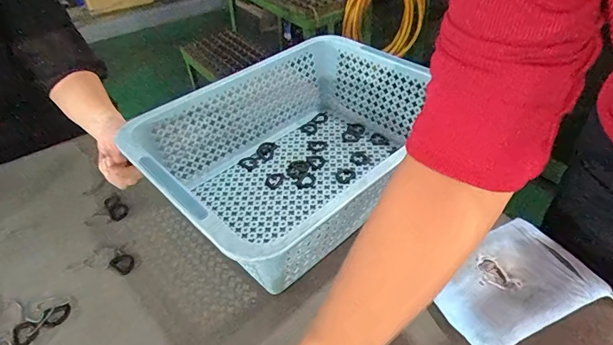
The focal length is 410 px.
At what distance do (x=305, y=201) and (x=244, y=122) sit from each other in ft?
0.544

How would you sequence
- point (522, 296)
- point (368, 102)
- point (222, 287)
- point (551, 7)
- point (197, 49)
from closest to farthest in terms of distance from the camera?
1. point (551, 7)
2. point (522, 296)
3. point (222, 287)
4. point (368, 102)
5. point (197, 49)

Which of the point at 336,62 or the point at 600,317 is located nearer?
the point at 600,317

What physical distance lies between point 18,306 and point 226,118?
0.341m

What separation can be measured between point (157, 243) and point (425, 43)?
4.876 feet

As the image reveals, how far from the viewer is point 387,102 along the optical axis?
25.67 inches

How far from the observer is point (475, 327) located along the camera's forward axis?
394mm

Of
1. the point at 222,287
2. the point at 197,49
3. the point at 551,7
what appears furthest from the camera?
the point at 197,49

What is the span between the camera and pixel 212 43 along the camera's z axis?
6.531ft

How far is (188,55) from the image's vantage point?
1.939m

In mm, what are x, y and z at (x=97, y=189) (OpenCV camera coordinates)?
(-304, 24, 598)

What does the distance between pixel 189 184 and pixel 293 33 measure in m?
2.165

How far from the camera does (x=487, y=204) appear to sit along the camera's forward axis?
29.6 cm

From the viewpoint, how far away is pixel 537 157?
0.288m

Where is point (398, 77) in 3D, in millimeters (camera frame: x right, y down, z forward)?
(138, -143, 618)

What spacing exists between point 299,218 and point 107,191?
280 millimetres

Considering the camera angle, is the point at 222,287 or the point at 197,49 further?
the point at 197,49

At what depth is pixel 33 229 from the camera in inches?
21.79

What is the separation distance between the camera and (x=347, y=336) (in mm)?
286

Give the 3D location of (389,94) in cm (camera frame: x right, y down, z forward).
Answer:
(13.0, -12.2, 64.4)

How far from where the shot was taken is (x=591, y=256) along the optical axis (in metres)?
0.517

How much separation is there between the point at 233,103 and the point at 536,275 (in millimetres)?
445
